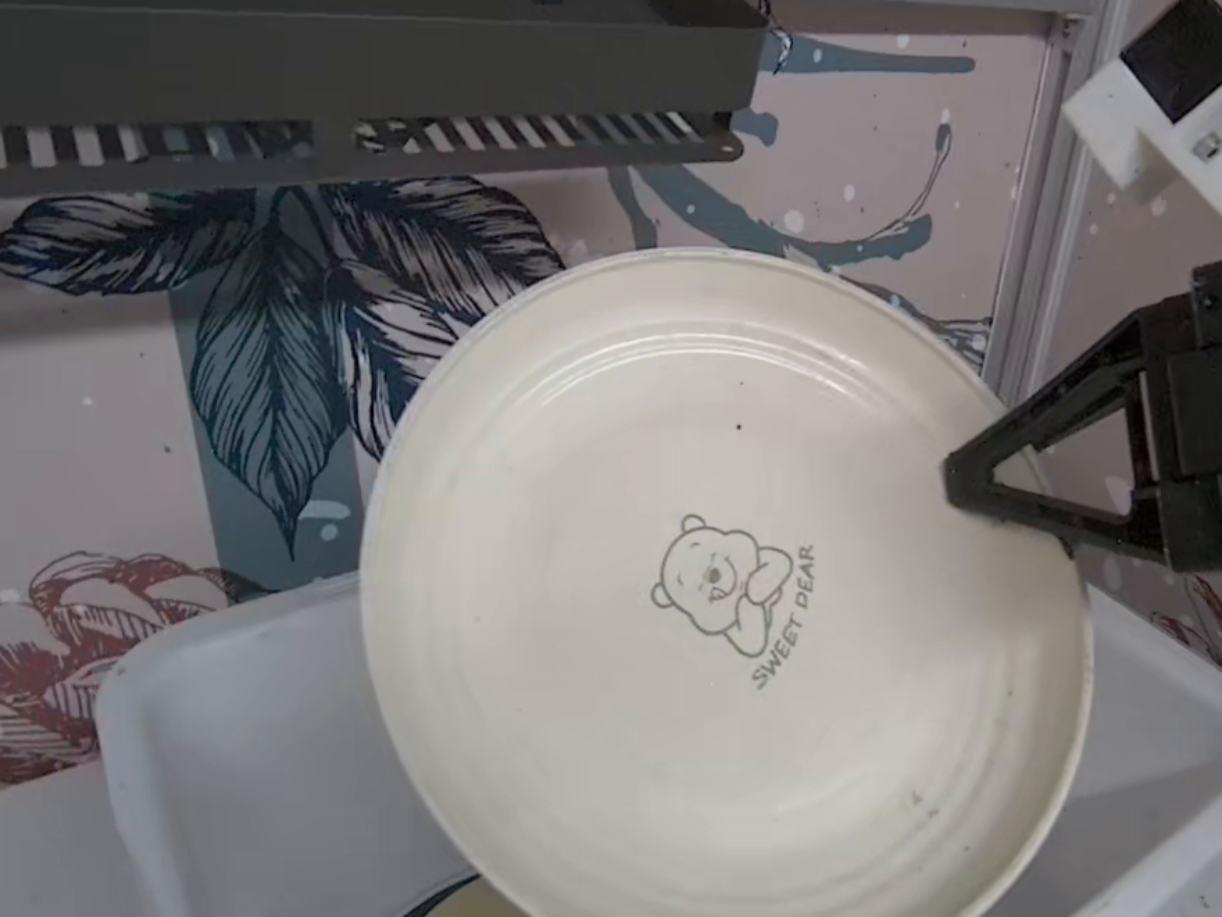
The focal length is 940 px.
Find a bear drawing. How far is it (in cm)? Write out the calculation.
Location: (722, 578)
Edges: (665, 554), (772, 607)
Size in pixels = sqrt((772 - 665)**2 + (607 - 554)**2) = 119 px
Real size ~ 3.4 cm
Depth = focal length * real size / size in pixels = 940 * 3.4 / 119 = 26.9 cm
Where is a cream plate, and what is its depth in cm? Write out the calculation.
Location: (732, 677)
Edges: (408, 770), (961, 513)
Size in pixels = sqrt((961 - 408)**2 + (770 - 513)**2) = 610 px
Real size ~ 17.5 cm
Depth = focal length * real size / size in pixels = 940 * 17.5 / 610 = 27.0 cm
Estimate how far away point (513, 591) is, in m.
0.255
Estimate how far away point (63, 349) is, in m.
0.471
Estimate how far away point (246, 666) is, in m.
0.411
